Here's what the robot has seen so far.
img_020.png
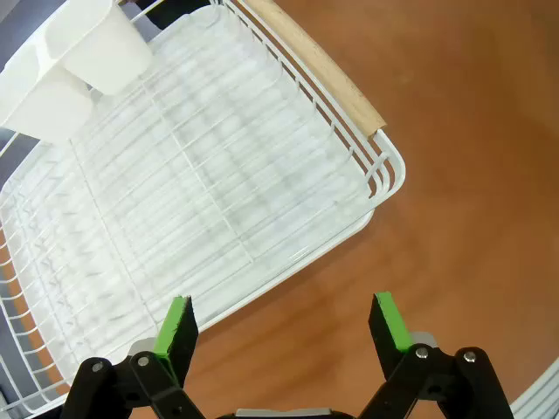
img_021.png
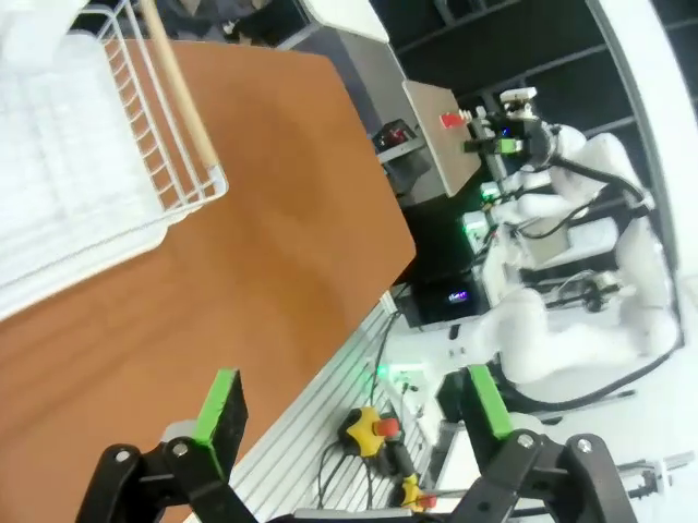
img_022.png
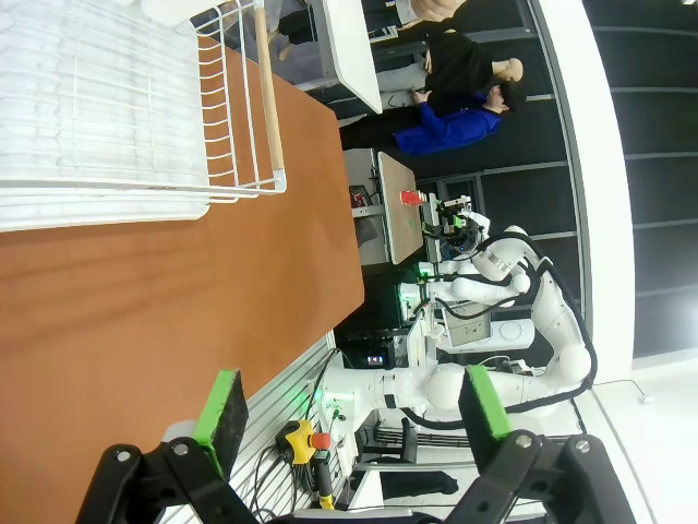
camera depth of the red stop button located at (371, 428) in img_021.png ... 29in
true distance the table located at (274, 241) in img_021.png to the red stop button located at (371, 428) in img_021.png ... 16in
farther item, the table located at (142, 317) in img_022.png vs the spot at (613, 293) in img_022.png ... the spot at (613, 293) in img_022.png
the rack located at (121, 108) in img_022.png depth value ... 15in
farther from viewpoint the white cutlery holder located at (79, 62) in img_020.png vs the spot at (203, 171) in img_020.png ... the spot at (203, 171) in img_020.png
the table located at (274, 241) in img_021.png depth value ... 24in
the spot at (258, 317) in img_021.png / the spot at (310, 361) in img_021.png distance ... 5in
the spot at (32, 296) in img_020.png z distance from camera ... 13in
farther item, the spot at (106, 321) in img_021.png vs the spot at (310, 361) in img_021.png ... the spot at (310, 361) in img_021.png
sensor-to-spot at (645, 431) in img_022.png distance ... 106in
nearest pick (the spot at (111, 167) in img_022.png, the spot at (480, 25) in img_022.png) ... the spot at (111, 167) in img_022.png
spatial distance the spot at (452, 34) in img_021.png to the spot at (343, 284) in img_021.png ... 168in
